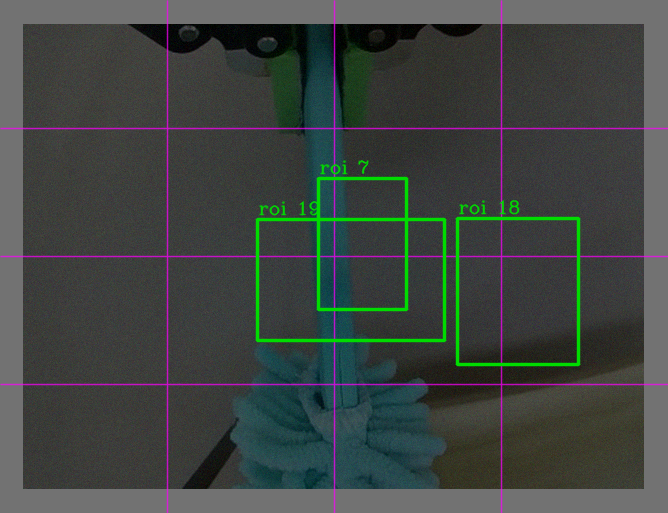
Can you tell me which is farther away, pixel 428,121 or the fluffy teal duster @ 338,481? Pixel 428,121, by depth.
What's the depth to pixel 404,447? It's about 122 mm away.
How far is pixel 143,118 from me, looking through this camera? It's roughly 419 mm from the lens.
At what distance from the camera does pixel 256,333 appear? I'd estimate 415 mm.
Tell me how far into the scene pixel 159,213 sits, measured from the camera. Close to 419 mm.
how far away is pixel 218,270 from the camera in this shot It's 416 mm away.
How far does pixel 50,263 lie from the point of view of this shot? That's 430 mm.
